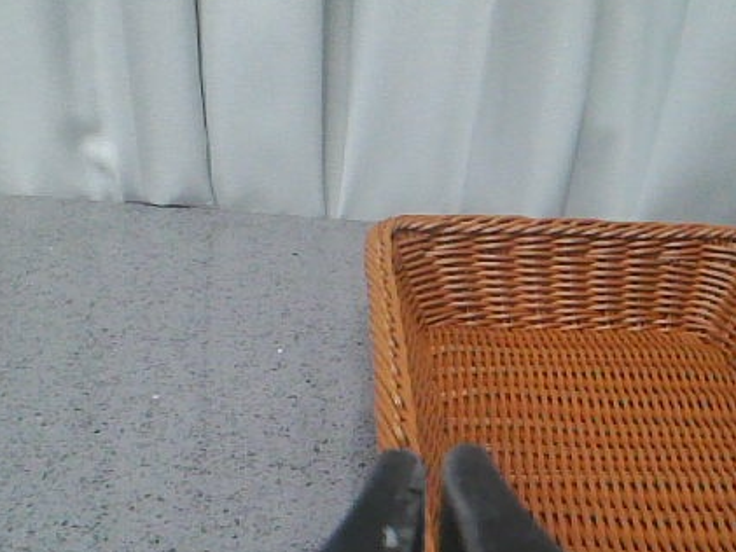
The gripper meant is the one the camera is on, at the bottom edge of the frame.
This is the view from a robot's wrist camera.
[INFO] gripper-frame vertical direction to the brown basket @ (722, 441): down
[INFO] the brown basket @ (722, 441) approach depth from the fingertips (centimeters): 26.5
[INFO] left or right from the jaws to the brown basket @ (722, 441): right
